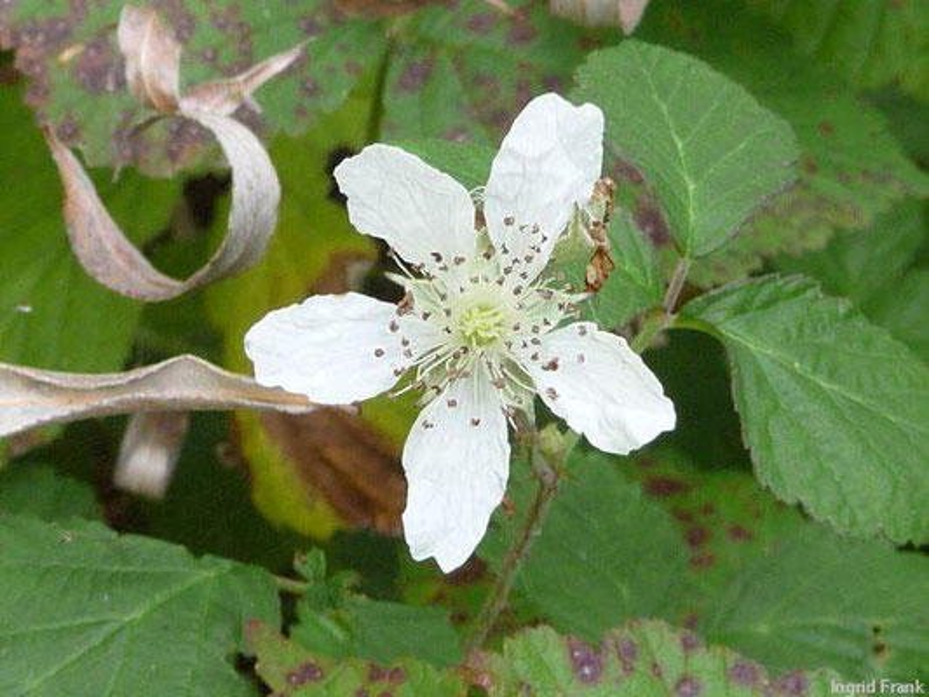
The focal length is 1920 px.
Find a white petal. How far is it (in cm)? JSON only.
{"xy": [455, 471], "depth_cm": 10.6}
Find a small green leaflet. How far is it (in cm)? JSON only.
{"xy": [689, 138], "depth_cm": 12.0}
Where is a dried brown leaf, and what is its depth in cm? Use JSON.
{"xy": [131, 262], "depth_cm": 13.5}
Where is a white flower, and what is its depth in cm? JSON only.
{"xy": [469, 321], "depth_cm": 11.1}
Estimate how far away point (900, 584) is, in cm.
13.6
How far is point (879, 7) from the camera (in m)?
0.161
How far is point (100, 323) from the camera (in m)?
0.144
